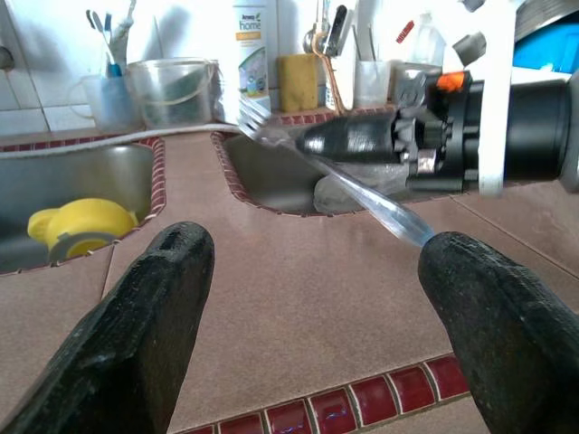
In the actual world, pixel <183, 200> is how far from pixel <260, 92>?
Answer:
around 11 inches
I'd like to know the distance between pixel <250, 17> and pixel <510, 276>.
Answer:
around 21 inches
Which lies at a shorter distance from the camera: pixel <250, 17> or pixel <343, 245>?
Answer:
pixel <343, 245>
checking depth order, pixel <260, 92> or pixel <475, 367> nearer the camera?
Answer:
pixel <475, 367>
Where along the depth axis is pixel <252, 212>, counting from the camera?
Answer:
around 12 inches
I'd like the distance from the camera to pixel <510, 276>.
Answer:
around 3 inches
